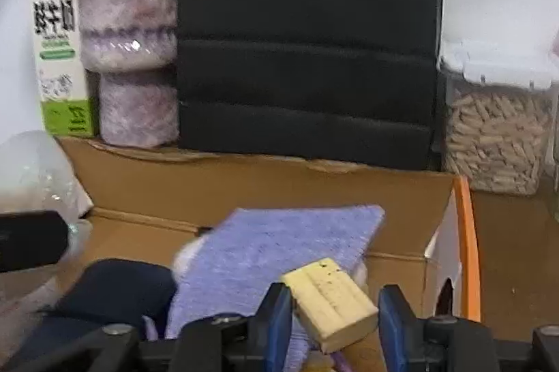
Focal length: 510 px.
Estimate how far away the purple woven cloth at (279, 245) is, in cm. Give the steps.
Real size ≈ 12.2 cm
Edges: (177, 290), (373, 205)
Size in the image = √((373 - 177)² + (290 - 205)²) = 214 px
Depth = focal length × real size / size in the image = 510 × 12.2 / 214 = 29.1 cm
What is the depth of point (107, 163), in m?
0.382
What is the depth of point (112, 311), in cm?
25.2
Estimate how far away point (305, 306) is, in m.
0.146
